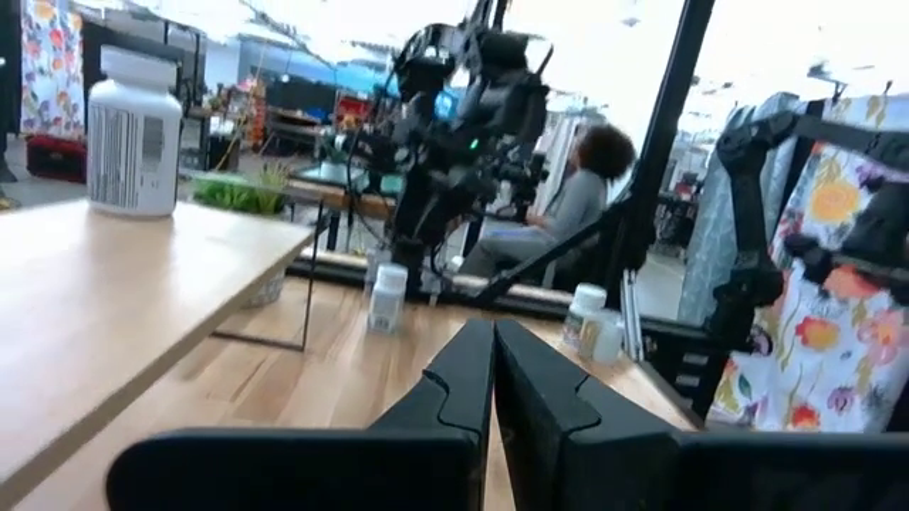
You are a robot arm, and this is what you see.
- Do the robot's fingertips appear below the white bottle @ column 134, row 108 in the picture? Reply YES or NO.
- YES.
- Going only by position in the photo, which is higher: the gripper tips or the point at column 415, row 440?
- The gripper tips.
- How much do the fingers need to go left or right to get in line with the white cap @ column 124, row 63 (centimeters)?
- Left 27.6 cm.
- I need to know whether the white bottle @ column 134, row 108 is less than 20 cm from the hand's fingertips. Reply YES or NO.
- NO.
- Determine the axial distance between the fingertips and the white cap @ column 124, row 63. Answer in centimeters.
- 29.4 cm.
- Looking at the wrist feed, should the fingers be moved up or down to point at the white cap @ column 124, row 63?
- Up.
